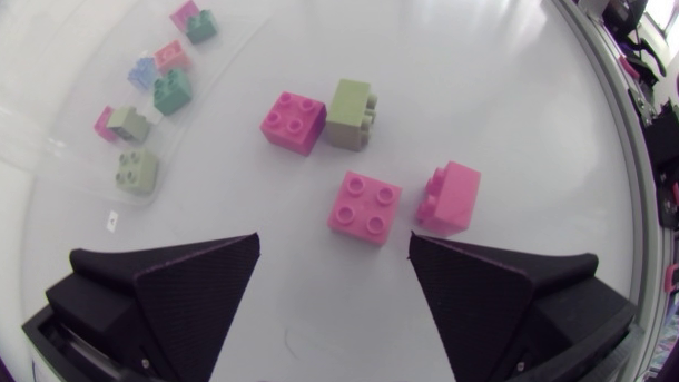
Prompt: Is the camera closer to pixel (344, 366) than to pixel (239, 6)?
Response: yes

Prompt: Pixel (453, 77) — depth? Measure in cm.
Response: approx. 17.1cm

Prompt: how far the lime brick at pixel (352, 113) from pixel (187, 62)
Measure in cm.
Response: approx. 18.9cm

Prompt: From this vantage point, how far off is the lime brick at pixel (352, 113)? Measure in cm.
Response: approx. 13.2cm

